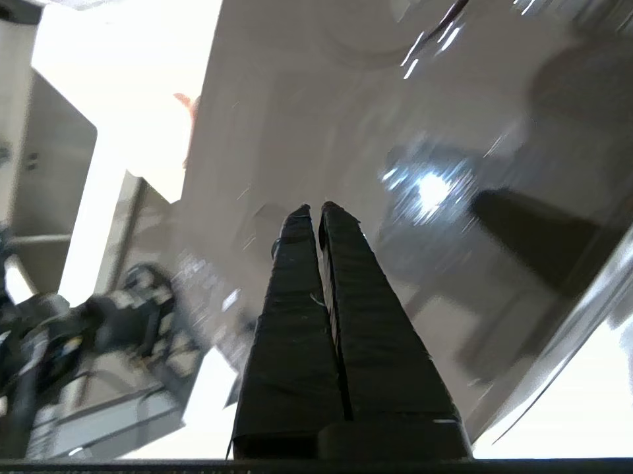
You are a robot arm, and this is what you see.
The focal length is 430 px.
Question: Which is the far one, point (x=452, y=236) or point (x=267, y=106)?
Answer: point (x=267, y=106)

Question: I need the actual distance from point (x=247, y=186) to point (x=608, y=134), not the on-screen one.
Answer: 8 in

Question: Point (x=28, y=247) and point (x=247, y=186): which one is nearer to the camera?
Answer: point (x=247, y=186)

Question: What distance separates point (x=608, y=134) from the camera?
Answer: 6 in

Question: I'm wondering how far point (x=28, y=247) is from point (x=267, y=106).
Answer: 45 in

